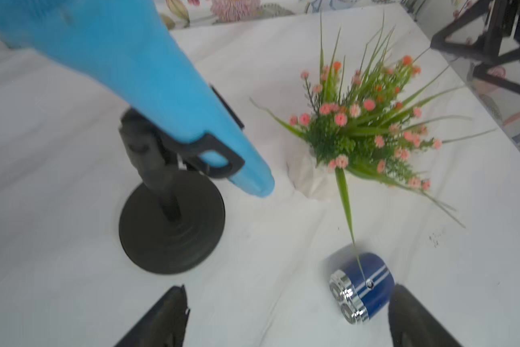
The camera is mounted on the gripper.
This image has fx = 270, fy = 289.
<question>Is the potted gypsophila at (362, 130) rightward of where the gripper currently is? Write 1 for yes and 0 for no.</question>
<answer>1</answer>
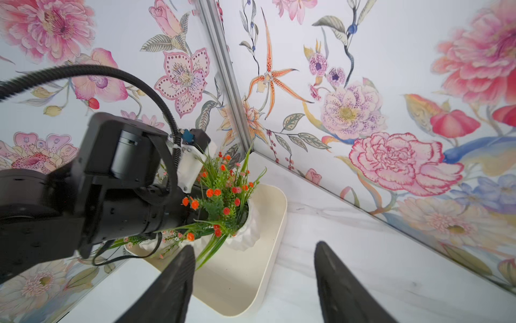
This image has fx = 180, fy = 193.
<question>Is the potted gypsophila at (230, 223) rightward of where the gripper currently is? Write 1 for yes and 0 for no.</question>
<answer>0</answer>
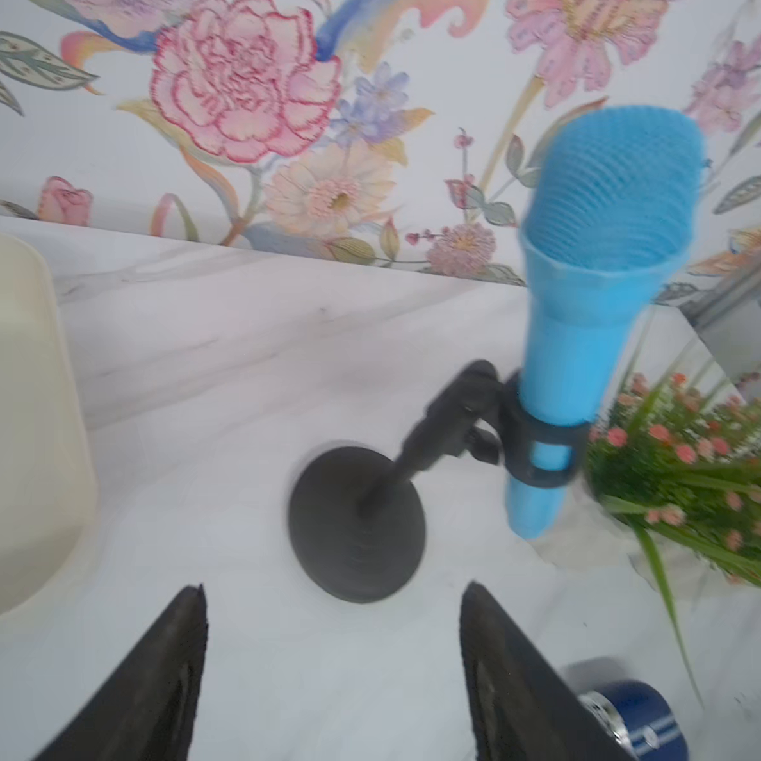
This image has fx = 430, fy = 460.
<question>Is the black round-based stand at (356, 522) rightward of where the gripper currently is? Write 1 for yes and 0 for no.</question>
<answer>1</answer>
